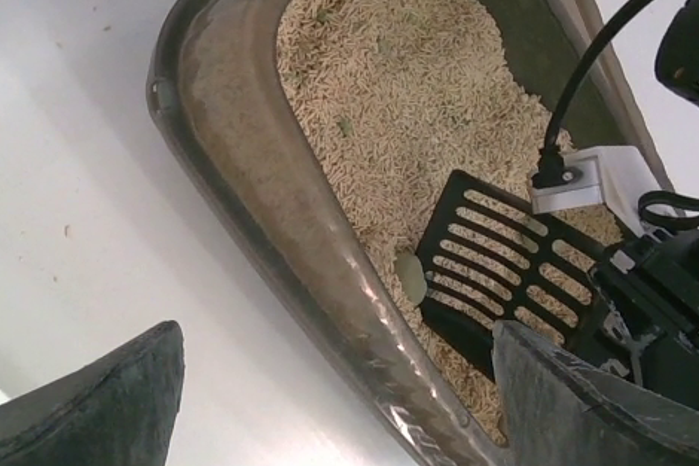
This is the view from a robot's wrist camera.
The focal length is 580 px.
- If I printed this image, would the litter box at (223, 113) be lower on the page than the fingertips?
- No.
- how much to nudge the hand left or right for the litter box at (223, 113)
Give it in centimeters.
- Left 4.7 cm.
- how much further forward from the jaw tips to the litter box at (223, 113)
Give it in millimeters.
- 120 mm.
